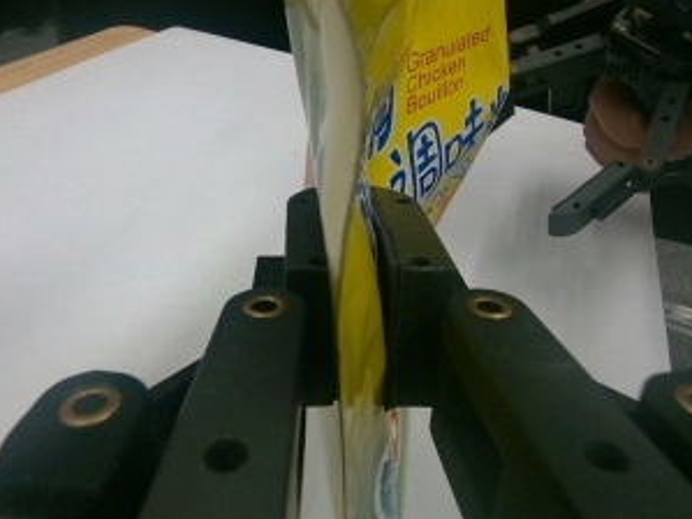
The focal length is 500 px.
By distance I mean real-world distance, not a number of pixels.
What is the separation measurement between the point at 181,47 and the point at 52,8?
107.5 centimetres

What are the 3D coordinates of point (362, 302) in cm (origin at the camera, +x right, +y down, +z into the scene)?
(0.3, 0.7, 8.2)

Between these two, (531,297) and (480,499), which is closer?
(480,499)

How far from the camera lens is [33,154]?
1.110 ft

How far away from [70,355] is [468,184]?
288 mm

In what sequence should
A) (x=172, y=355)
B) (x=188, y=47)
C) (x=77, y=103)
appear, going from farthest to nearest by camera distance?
(x=188, y=47) → (x=77, y=103) → (x=172, y=355)

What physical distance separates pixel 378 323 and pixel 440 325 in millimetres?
12

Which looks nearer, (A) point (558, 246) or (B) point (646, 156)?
(B) point (646, 156)

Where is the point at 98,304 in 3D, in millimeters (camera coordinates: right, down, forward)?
(-125, 23, 246)

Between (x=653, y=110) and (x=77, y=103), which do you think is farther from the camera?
(x=77, y=103)

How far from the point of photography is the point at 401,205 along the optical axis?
0.347ft

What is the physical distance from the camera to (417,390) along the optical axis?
0.090m

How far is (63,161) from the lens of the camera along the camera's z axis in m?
0.337

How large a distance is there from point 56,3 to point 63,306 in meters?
1.406

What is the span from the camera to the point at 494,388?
63mm

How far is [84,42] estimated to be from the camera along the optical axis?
55.3 centimetres

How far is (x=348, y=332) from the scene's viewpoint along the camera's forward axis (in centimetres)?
7.9

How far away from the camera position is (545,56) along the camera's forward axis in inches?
10.44

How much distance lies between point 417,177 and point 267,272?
0.220ft

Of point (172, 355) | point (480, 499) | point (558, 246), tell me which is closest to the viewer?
point (480, 499)

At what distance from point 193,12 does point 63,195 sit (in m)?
1.019

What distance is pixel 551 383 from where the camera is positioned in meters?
0.062

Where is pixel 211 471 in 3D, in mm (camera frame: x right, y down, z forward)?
(-14, 21, 50)
